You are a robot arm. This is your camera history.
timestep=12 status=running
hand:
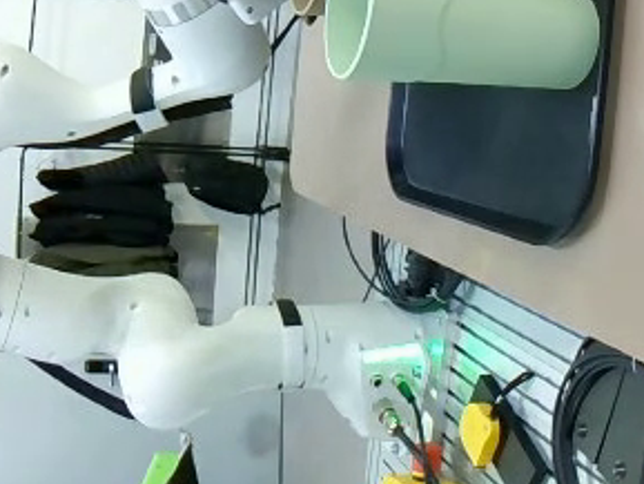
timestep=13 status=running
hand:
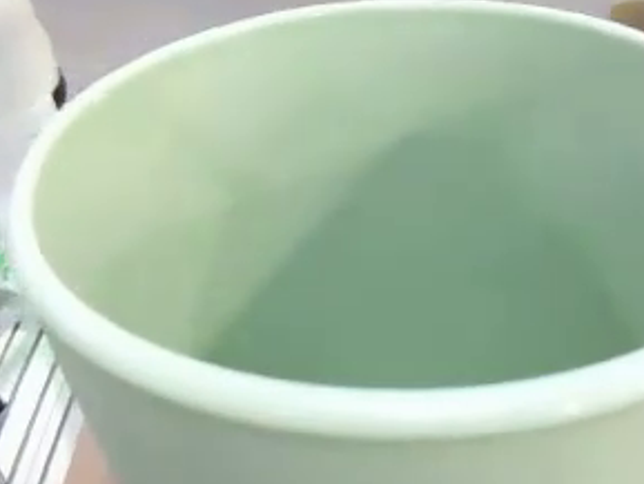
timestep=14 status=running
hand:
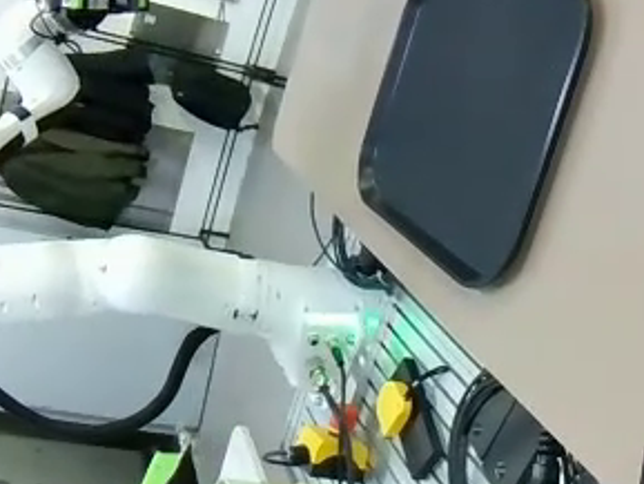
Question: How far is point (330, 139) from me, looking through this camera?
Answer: Approx. 102.9 cm.

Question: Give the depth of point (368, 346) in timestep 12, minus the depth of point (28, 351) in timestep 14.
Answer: -358.9 cm.

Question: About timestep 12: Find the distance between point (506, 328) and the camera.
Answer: Approx. 86.5 cm.

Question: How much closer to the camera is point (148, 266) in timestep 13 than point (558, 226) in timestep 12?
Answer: 39.3 cm.

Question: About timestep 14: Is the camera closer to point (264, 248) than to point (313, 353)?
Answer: No.

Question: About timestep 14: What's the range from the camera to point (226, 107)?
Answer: Approx. 425.4 cm.

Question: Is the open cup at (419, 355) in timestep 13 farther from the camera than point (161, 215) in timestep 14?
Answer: No.

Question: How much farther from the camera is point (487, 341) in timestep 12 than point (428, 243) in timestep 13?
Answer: 77.0 cm.

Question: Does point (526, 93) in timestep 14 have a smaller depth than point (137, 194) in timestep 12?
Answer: Yes.

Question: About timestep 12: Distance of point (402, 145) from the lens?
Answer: Approx. 77.8 cm.

